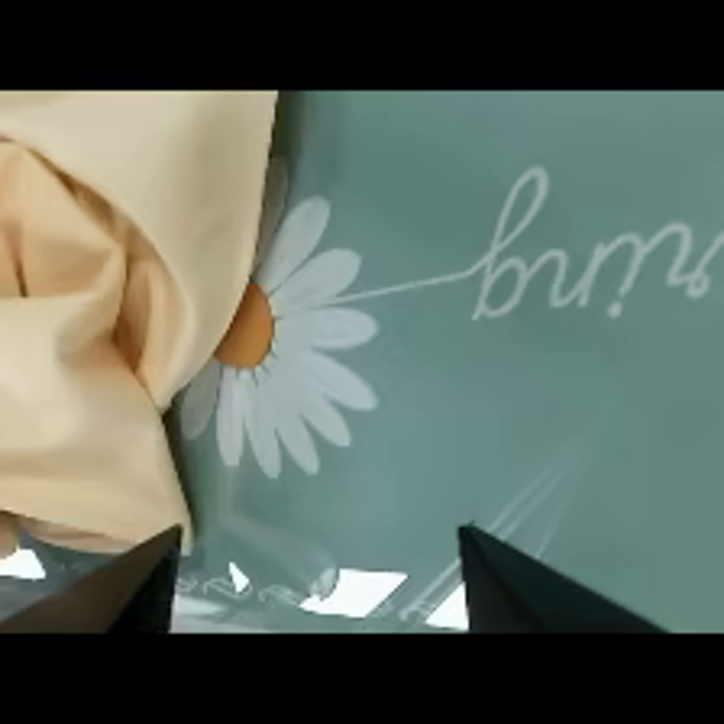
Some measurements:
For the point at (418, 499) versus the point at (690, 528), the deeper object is the point at (418, 499).
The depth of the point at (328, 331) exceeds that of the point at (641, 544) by 4 cm.
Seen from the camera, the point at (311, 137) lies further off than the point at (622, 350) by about 3 cm.
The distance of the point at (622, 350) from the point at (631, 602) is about 8 cm.
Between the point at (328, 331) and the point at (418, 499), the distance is 6 cm.
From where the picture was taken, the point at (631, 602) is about 22 cm away.
